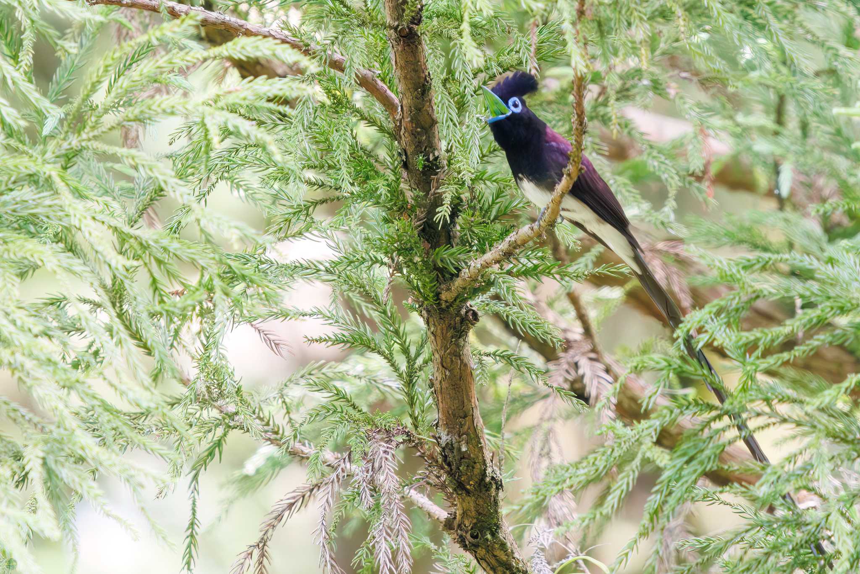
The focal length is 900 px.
Query: Tell me the distance from the viewpoint to the tree branch @ (636, 400). In inches, please.
Result: 33.5 inches
